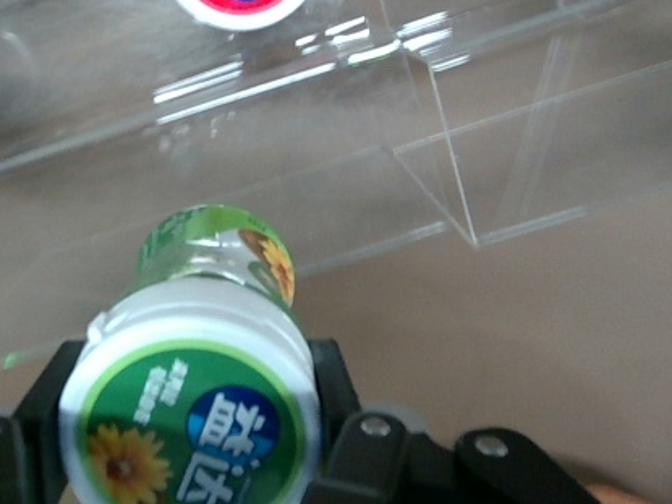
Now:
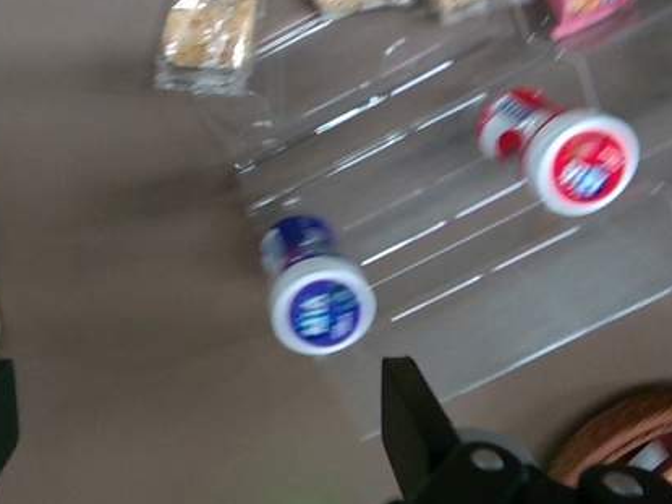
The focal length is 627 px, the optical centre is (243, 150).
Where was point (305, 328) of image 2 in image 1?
out of view
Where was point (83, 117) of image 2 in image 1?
out of view
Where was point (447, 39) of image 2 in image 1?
out of view
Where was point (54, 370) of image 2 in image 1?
out of view
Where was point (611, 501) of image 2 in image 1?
on the gripper
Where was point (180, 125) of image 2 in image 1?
out of view
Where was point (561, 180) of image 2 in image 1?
out of view
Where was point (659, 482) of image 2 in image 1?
on the gripper
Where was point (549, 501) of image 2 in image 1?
on the gripper
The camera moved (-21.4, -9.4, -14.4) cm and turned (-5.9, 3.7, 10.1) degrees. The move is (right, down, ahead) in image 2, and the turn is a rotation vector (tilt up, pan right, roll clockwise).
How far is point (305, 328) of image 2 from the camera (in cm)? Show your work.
Match in image 1: out of view, so can't triangulate
Depth ~ 35.0 cm
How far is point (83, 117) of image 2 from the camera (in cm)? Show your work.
Match in image 1: out of view, so can't triangulate
Depth ~ 47.9 cm
